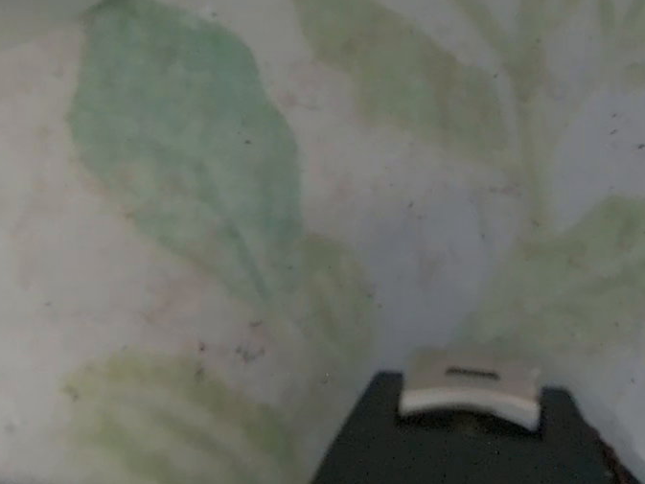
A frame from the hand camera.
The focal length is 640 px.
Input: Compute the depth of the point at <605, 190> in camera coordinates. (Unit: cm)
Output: It's 12.4 cm away.
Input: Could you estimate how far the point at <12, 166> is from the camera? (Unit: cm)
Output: Its depth is about 10.6 cm.
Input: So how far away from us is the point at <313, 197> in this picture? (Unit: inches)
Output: Approximately 4.5 in.
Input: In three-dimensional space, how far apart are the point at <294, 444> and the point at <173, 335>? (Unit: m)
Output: It's about 0.027 m.
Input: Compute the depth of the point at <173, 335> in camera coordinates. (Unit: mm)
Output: It's 113 mm away.
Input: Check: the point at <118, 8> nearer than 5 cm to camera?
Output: No.
